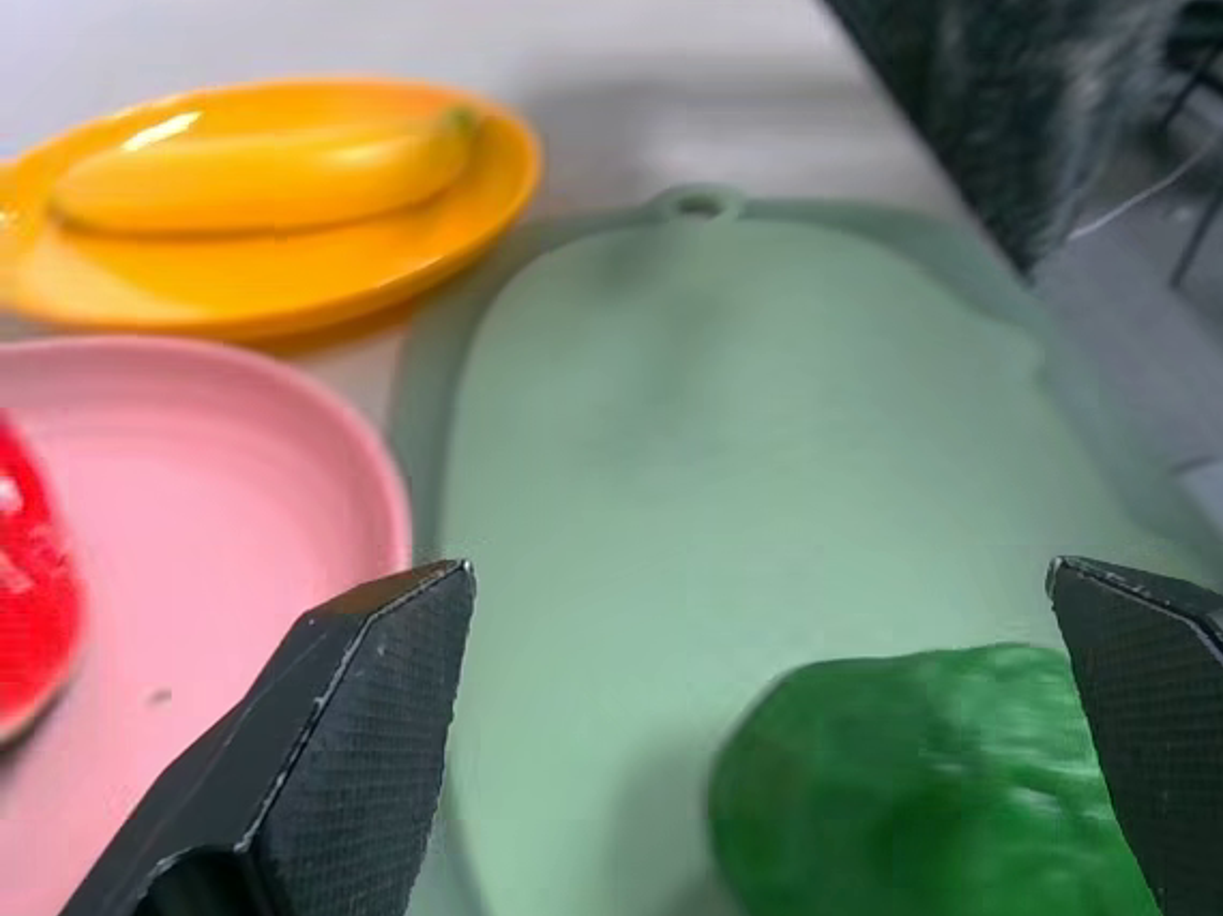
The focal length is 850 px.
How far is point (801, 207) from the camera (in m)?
0.34
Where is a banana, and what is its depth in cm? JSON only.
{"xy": [312, 176], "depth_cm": 30.7}
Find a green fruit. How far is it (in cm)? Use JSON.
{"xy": [917, 837], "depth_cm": 11.0}
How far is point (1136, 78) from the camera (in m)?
0.69
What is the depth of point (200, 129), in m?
0.36
